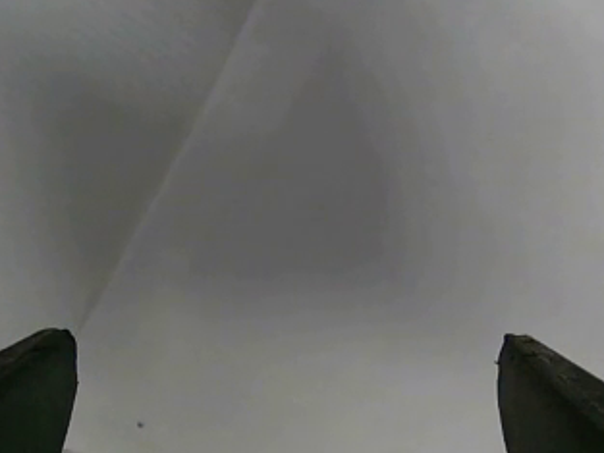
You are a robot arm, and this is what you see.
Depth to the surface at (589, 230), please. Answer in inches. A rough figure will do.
8 inches, roughly.
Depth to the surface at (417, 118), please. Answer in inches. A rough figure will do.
8 inches, roughly.
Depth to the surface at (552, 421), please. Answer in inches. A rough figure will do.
4 inches, roughly.
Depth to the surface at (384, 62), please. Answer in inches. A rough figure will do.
8 inches, roughly.
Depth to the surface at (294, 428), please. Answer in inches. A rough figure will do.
10 inches, roughly.
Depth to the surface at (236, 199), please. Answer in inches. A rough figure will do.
8 inches, roughly.
